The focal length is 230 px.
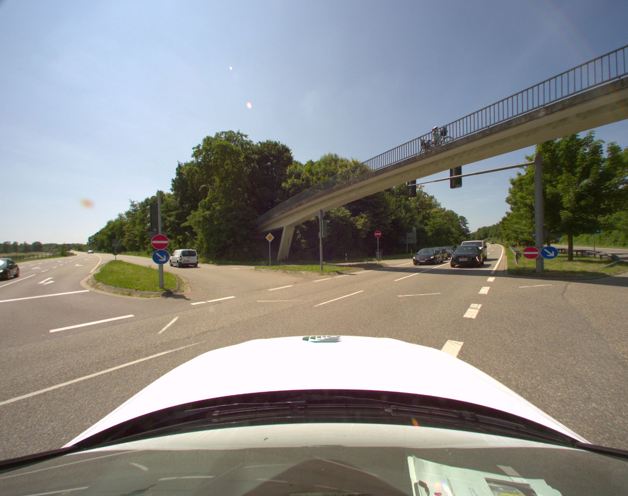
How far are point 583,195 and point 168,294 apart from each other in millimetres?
23498

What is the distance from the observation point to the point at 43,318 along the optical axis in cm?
616

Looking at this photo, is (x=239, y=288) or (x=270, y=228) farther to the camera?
(x=270, y=228)

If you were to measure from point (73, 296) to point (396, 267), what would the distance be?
61.4 ft

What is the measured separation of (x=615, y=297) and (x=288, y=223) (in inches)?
949

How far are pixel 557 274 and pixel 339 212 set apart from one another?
23989mm

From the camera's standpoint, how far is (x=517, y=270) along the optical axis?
1135cm

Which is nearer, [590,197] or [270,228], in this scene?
[590,197]

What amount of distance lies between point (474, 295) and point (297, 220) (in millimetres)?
20424

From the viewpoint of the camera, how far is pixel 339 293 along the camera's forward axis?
27.3 ft

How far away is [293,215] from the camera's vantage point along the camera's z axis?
26.2 metres

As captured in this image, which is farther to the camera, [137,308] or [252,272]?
[252,272]

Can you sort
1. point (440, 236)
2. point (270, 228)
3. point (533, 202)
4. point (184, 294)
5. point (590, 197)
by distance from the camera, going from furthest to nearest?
point (440, 236)
point (270, 228)
point (533, 202)
point (590, 197)
point (184, 294)

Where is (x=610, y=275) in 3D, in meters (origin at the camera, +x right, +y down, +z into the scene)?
(12.63, 1.23, 10.15)

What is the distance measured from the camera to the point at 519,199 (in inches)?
676

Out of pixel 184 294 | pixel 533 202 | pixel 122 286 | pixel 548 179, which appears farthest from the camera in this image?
pixel 533 202

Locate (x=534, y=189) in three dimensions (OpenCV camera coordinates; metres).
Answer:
(15.73, -4.15, 17.14)

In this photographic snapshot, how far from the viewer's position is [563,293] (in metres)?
6.78

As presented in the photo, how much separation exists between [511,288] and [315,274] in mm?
9830

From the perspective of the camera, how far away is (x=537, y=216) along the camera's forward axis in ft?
56.1

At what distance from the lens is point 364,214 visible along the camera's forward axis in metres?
32.8

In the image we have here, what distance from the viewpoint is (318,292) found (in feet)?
28.3

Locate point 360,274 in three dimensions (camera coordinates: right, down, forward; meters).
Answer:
(2.56, 1.66, 14.35)
